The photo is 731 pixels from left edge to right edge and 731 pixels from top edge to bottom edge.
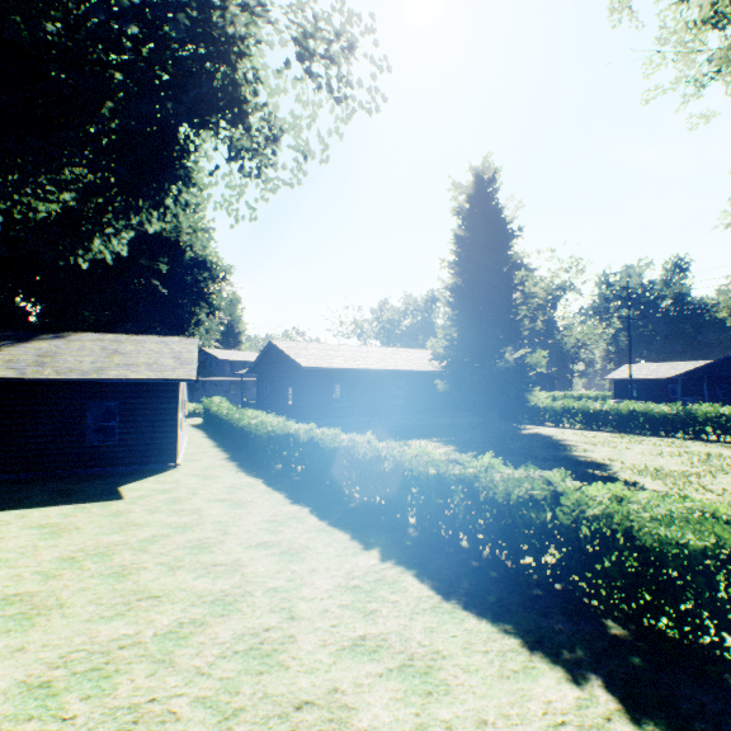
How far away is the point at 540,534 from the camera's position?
21.0 feet

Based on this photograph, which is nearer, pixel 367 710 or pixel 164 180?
pixel 367 710

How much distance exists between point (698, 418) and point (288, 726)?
30989 millimetres

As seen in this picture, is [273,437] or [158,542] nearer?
[158,542]

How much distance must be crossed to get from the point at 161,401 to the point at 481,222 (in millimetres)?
24056

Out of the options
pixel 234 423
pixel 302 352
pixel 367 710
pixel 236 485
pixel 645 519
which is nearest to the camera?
pixel 367 710

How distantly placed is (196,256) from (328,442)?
28.5 meters

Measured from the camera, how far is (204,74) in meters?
13.2

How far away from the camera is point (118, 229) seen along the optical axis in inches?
590

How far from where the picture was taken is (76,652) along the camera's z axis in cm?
521

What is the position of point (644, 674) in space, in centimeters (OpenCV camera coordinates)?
(322, 356, 457)

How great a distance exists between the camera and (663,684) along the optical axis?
4.41 m

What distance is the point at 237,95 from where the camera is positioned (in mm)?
13720

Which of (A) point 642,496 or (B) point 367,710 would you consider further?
(A) point 642,496

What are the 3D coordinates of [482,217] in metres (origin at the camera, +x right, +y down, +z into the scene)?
(8.61, -10.77, 29.23)

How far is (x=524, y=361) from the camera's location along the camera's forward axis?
1123 inches

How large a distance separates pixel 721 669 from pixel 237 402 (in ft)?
227

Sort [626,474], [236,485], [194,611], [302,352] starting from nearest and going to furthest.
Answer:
[194,611]
[236,485]
[626,474]
[302,352]

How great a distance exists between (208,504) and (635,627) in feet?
33.4

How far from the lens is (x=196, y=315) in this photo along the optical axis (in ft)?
121

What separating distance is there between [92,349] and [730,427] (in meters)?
34.2

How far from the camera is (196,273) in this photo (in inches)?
1412

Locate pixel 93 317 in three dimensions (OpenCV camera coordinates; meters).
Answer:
(-21.06, -3.70, 32.40)
